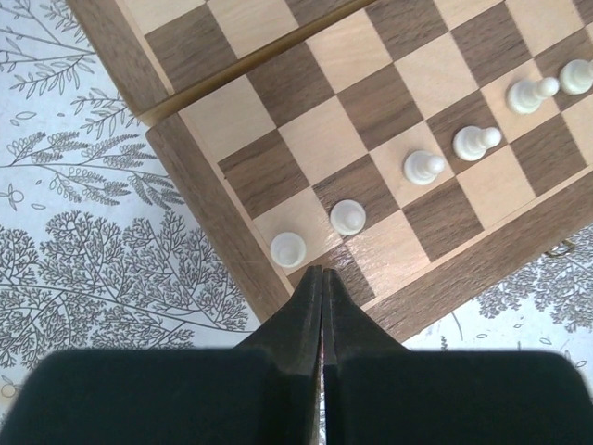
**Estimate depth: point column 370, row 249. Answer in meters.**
0.183 m

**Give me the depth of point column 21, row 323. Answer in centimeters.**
20.8 cm

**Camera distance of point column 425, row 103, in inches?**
7.1 in

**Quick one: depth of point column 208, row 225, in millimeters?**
181 mm

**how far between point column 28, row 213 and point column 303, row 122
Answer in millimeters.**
143 mm

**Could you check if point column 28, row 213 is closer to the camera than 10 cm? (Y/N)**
N

